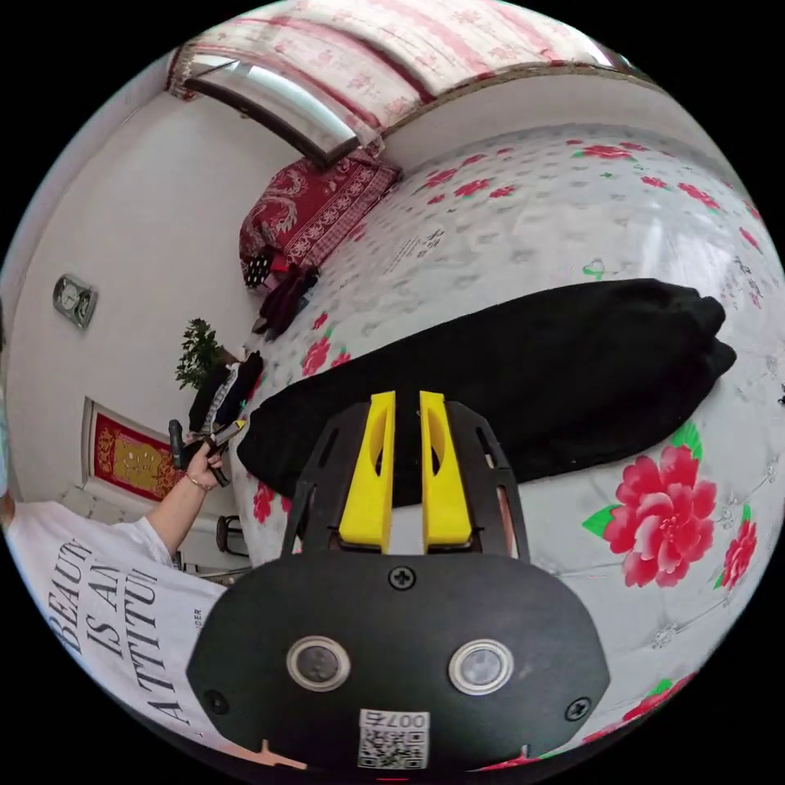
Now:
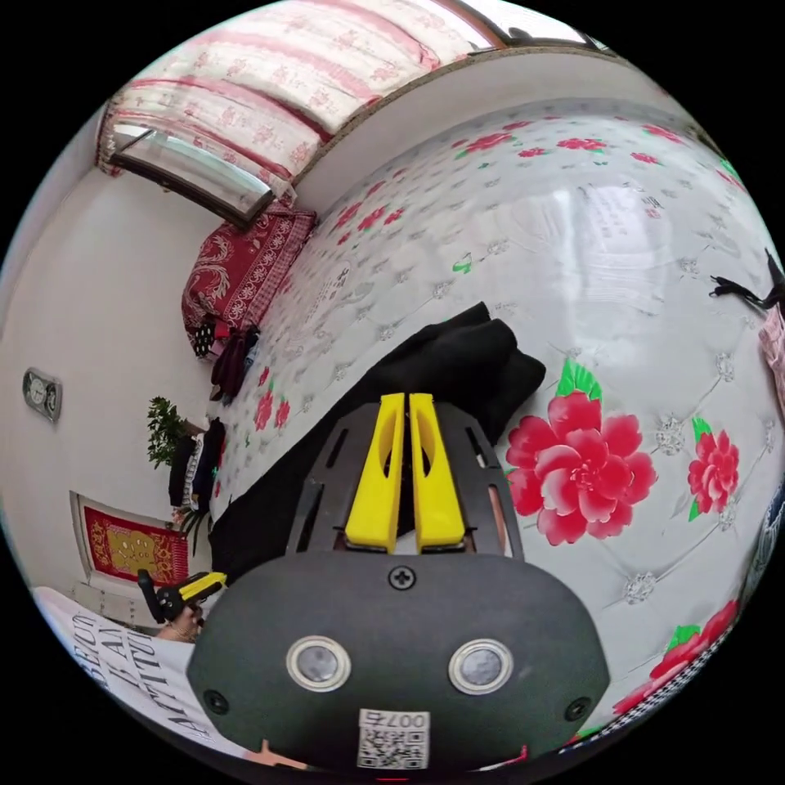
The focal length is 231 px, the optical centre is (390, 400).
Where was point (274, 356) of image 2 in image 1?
[336, 302]
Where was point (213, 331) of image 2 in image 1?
[269, 264]
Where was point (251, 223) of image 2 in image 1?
[331, 164]
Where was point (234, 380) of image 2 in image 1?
[283, 317]
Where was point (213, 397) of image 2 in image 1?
[255, 330]
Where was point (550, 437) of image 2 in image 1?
[657, 483]
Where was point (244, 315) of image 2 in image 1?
[306, 254]
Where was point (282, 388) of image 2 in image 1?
[344, 338]
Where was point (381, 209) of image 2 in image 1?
[484, 181]
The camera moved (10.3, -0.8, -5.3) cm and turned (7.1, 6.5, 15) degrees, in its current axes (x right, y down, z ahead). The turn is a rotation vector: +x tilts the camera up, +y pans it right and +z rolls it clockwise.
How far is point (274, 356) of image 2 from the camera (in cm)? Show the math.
Match in image 1: (336, 302)
Lens distortion: too large to triangulate
Depth by eye ≈ 84.2 cm
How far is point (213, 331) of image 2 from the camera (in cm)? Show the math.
Match in image 1: (269, 264)
Lens distortion: too large to triangulate
Depth by eye ≈ 123.4 cm
